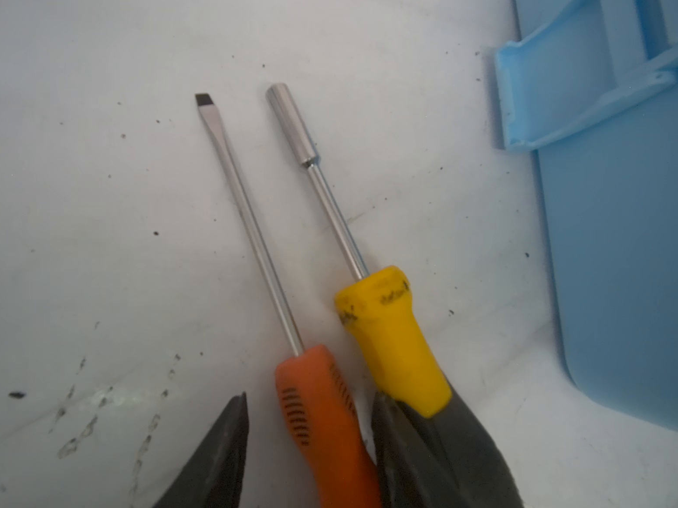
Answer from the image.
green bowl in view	N
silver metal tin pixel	no silver metal tin in view
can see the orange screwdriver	Y
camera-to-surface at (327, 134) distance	12 cm
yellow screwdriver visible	Y
